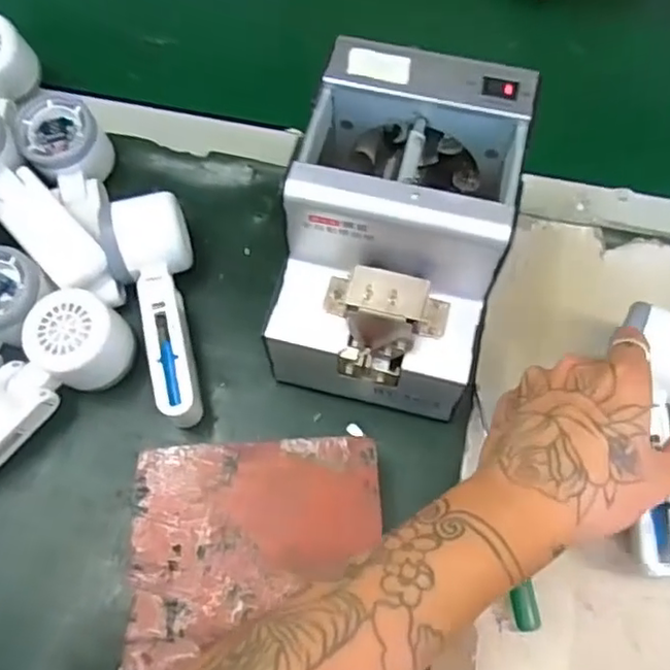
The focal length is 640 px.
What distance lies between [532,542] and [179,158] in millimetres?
394

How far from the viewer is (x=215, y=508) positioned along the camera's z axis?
37.9cm

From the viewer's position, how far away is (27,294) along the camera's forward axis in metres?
0.423

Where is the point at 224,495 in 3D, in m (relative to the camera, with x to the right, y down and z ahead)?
(-0.066, 0.095, 0.383)

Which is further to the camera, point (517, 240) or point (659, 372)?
point (517, 240)

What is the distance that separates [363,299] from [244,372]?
136 mm

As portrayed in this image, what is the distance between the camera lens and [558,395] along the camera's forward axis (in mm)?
339

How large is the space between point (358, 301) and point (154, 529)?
0.177 meters

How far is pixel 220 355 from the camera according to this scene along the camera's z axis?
469mm

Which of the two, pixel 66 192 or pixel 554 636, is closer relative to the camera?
pixel 554 636

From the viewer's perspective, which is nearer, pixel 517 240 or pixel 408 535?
pixel 408 535

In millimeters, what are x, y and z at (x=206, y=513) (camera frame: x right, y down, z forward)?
(-75, 105, 378)

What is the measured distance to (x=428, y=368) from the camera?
0.376 m

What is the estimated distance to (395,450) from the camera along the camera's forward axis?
1.394 ft

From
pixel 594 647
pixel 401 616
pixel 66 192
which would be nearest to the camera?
pixel 401 616

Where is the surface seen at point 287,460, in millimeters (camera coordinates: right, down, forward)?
(-29, 76, 390)

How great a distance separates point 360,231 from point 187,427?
7.40 inches

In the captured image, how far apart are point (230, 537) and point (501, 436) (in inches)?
6.49

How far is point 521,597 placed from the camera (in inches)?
14.90

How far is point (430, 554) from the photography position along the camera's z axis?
29.6 cm

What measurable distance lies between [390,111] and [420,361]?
15.0 cm

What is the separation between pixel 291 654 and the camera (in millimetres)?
277

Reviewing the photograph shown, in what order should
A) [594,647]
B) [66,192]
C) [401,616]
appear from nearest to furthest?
[401,616], [594,647], [66,192]
